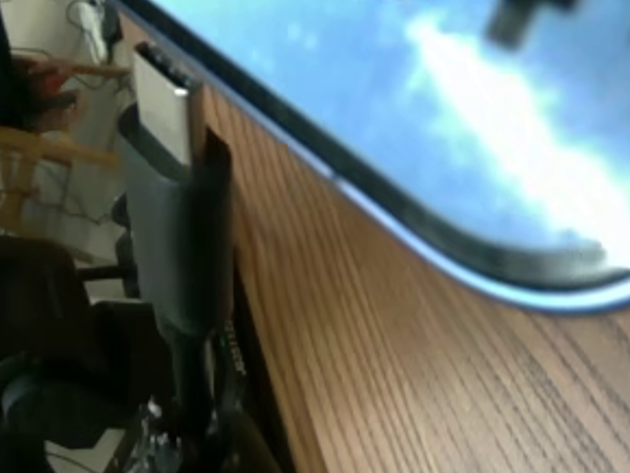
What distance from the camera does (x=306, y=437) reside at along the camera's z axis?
1.236 ft

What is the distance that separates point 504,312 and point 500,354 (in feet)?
0.055

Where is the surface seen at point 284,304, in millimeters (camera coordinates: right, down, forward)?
(-19, 37, 400)

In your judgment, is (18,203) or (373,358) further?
(18,203)

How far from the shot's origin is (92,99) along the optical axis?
7.341 feet

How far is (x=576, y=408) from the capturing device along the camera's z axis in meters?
0.280

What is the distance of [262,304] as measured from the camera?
0.413m

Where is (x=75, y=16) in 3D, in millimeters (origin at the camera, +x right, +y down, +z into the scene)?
(-930, -854, 2591)

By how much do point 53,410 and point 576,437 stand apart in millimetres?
210

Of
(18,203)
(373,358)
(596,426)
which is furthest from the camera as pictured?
(18,203)

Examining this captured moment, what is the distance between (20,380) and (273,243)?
0.552 feet

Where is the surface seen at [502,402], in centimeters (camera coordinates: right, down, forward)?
(7.3, 6.6, 30.1)

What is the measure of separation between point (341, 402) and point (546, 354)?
0.362 feet

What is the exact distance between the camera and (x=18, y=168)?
6.870ft

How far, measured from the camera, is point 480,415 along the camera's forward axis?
0.308 meters

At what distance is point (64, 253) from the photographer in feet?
1.065

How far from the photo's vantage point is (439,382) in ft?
1.059

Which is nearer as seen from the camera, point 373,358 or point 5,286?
point 5,286

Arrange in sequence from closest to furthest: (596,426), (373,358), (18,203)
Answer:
(596,426), (373,358), (18,203)

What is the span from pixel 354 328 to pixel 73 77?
2059 mm

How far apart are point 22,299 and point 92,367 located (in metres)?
0.042

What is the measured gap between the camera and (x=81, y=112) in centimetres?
217.7
